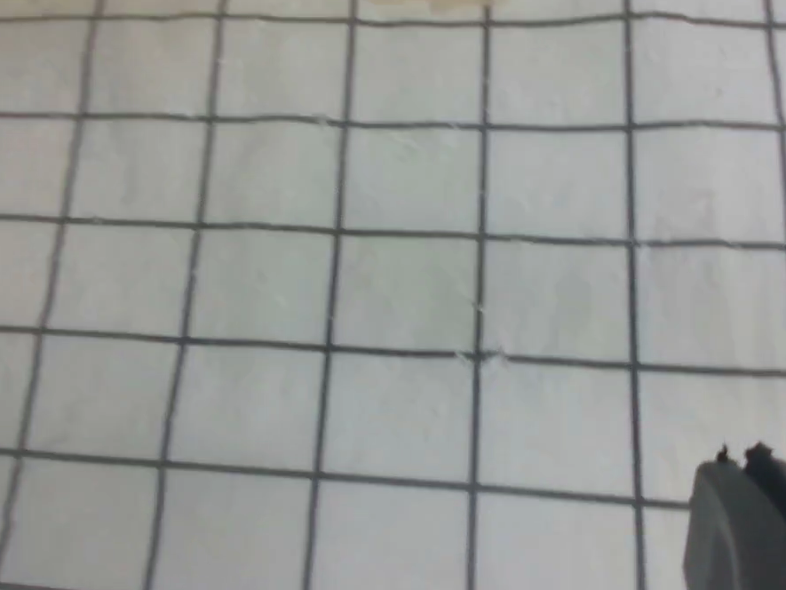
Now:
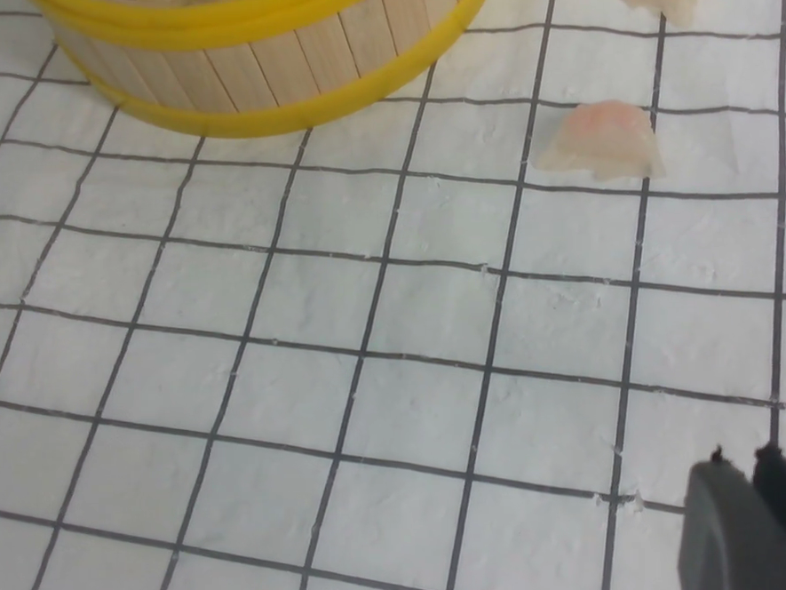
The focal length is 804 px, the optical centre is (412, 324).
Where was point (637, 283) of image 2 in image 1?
[486, 125]
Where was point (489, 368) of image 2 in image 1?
[340, 231]
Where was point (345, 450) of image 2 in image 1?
[192, 332]
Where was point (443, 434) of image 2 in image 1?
[296, 305]
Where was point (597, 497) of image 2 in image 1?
[459, 355]
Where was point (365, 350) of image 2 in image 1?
[201, 222]
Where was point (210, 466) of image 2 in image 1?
[44, 364]
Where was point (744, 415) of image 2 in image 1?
[601, 257]
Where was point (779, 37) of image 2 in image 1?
out of view
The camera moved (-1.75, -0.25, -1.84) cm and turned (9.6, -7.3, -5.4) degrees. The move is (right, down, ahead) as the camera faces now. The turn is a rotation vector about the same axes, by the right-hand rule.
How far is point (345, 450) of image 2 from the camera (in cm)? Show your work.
Match in image 1: (192, 332)
Lens distortion: small
Without the rotation = (192, 332) rotated by (-9.6, 7.3, 5.4) degrees = (291, 450)
Shift in x = 291 - 345 = -54 px
Pixels from centre = 291 - 412 = -121 px
Depth = (focal length · move right - pixels from centre · move ahead) / shift = (804 · (-1.75) - (-121) · (-1.84)) / (-54) = (-1407 - 222.64) / (-54) = -1629.64 / (-54) = 30.2 cm
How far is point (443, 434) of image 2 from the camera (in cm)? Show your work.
Match in image 1: (296, 305)
Lens distortion: small
Without the rotation = (296, 305) rotated by (-9.6, 7.3, 5.4) degrees = (395, 434)
Shift in x = 395 - 443 = -48 px
Pixels from centre = 395 - 412 = -17 px
Depth = (focal length · move right - pixels from centre · move ahead) / shift = (804 · (-1.75) - (-17) · (-1.84)) / (-48) = (-1407 - 31.28) / (-48) = -1438.28 / (-48) = 30.0 cm
